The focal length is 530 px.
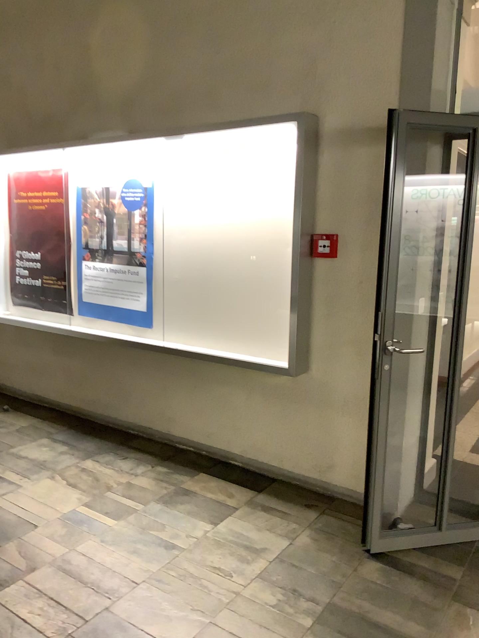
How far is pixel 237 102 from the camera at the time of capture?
3293 millimetres

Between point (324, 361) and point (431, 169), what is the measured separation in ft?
3.99

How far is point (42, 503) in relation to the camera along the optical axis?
307cm

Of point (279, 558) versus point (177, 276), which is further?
point (177, 276)

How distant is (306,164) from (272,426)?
64.4 inches

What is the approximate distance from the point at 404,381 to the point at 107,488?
189 centimetres

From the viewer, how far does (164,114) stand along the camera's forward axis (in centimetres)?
363

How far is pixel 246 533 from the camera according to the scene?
9.10 ft

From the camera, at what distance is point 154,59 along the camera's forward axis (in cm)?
363

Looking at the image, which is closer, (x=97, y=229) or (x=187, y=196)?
(x=187, y=196)

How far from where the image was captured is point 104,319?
4129 mm

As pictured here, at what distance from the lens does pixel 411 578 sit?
244 centimetres

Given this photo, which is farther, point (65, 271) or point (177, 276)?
point (65, 271)

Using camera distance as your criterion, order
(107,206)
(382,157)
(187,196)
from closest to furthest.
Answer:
(382,157)
(187,196)
(107,206)

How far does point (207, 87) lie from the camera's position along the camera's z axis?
3404 millimetres

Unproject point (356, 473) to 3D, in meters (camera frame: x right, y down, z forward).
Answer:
(0.70, 0.96, 3.13)

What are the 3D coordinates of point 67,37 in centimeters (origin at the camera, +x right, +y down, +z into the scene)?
(-132, -212, 409)

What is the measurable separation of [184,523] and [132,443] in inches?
47.9

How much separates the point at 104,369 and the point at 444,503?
2.68 meters

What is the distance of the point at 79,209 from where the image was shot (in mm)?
4152

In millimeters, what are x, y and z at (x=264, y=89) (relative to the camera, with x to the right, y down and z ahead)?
(156, -1335, 3176)

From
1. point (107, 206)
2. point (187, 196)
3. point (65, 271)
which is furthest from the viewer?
point (65, 271)

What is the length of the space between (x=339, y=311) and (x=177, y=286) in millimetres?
1207
